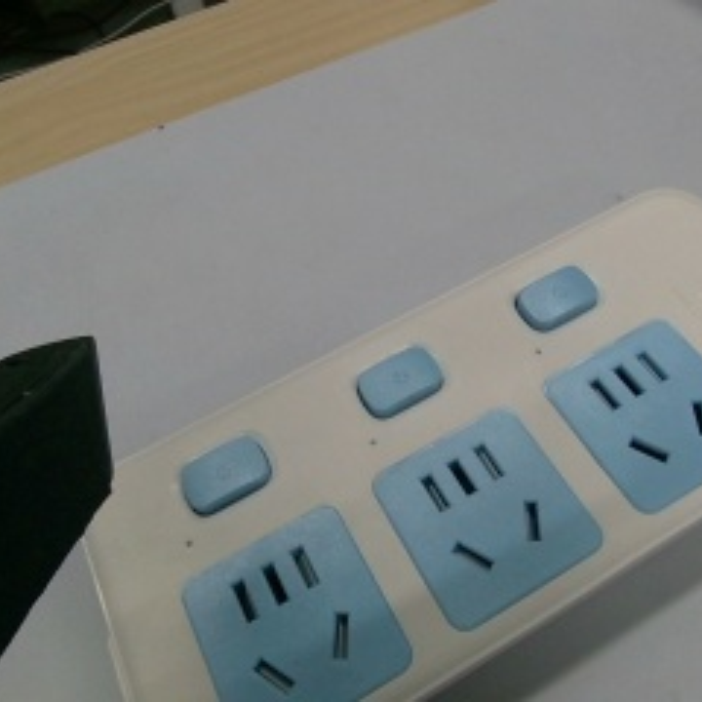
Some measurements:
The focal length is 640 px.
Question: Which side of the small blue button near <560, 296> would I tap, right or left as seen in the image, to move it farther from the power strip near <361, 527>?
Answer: Left

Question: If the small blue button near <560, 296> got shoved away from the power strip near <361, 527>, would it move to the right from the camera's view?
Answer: Yes

